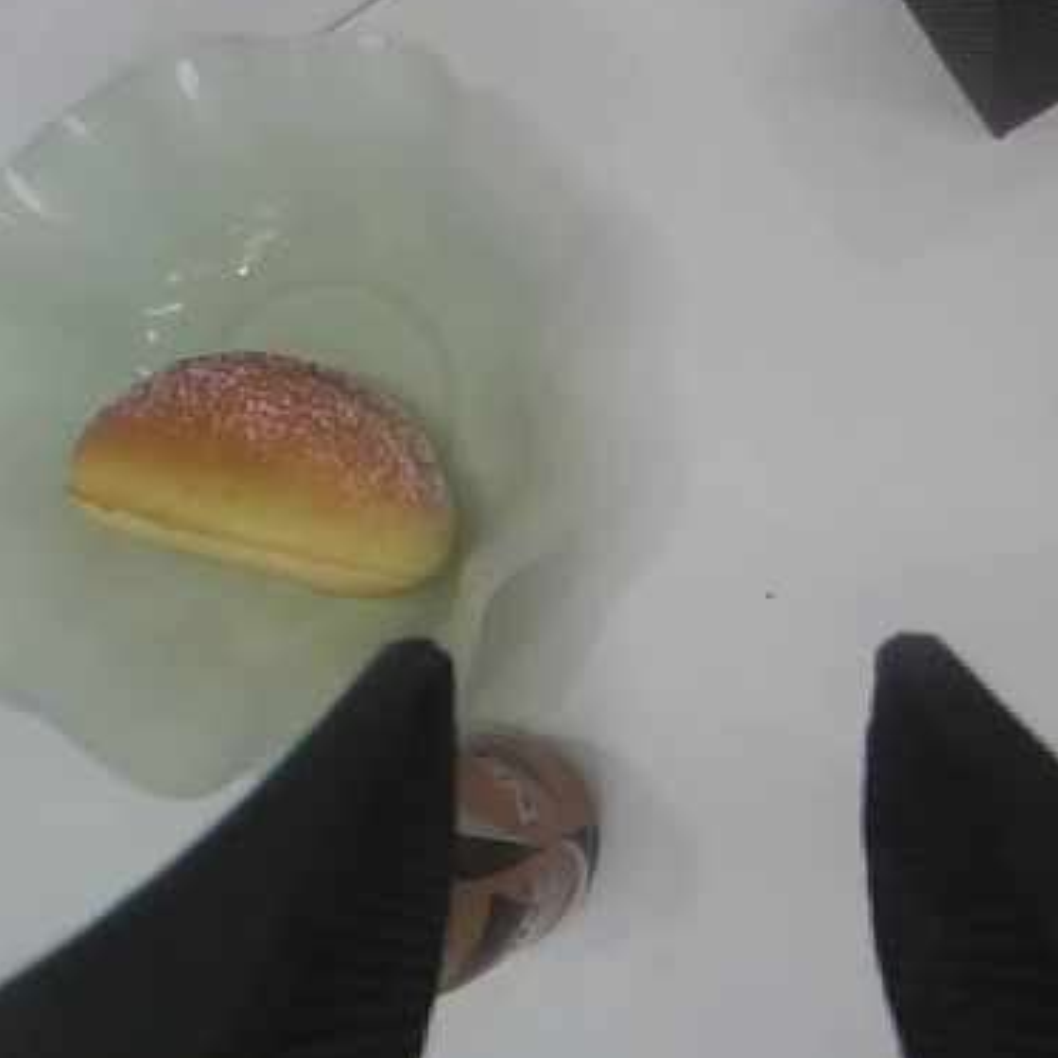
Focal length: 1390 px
**Let's figure out how wide the bread at pixel (259, 475) is.**
59mm

**Can you see whether the bottle cap at pixel (514, 846) or the plate at pixel (492, 251) is farther from the camera?**
The plate

**What depth does the camera see the bread at pixel (259, 475) at?**
377mm

**How long is the bread at pixel (259, 475)?**
105mm

**The bread at pixel (259, 475) from the plate at pixel (492, 251), distance?**
97mm

